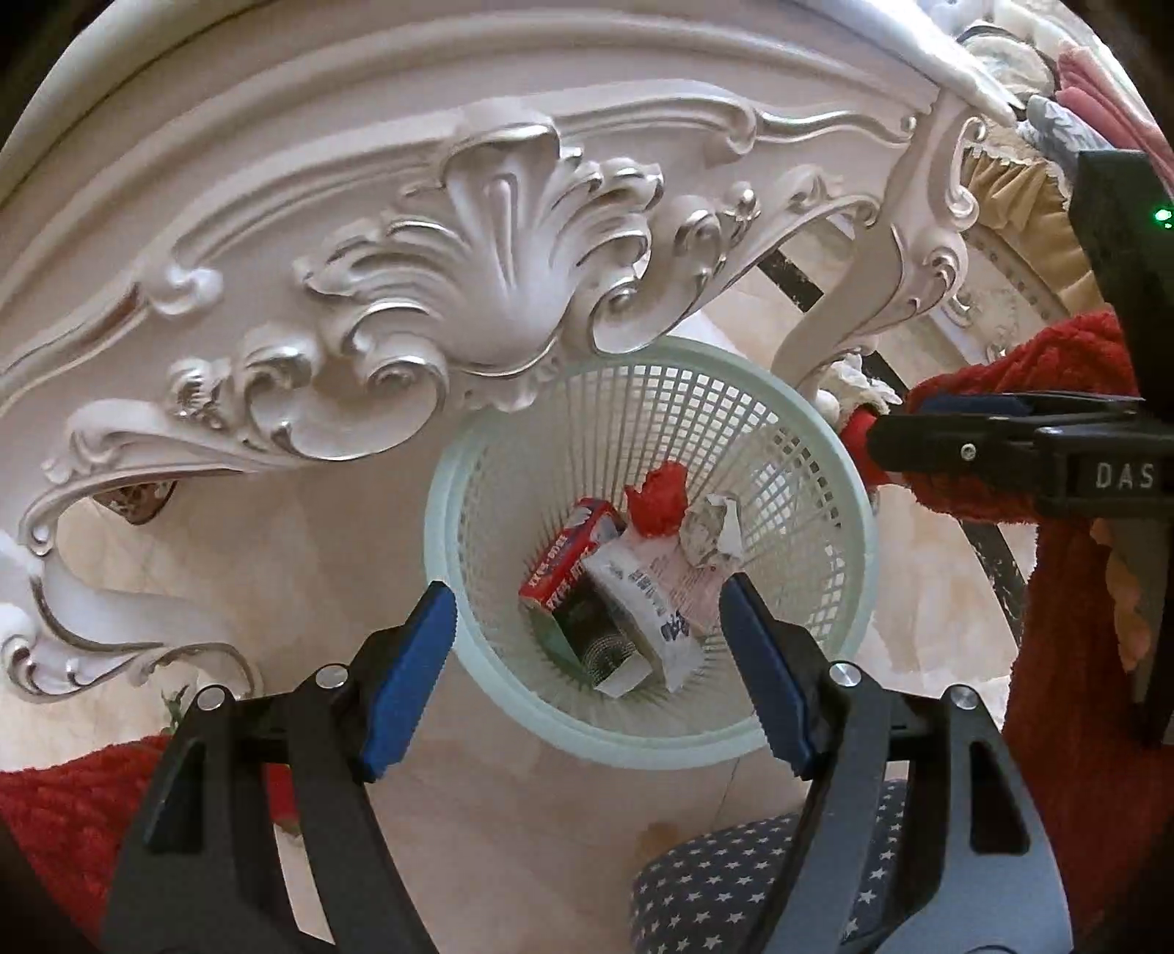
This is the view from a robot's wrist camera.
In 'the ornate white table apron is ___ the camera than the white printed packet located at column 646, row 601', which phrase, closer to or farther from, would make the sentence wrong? farther from
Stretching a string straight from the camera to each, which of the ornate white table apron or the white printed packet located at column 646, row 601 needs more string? the white printed packet
